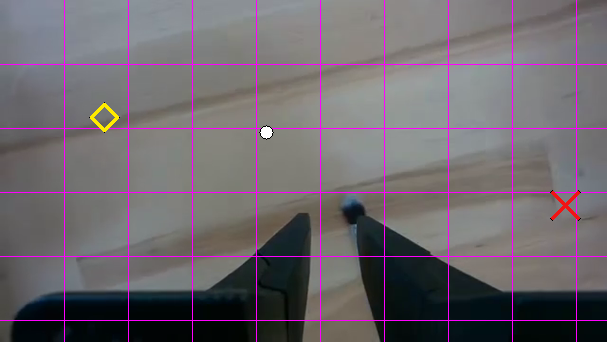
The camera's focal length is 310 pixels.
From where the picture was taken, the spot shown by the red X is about 16.0 centimetres away.
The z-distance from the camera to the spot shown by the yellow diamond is 13.8 centimetres.
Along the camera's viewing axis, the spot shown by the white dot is 14.3 centimetres out.
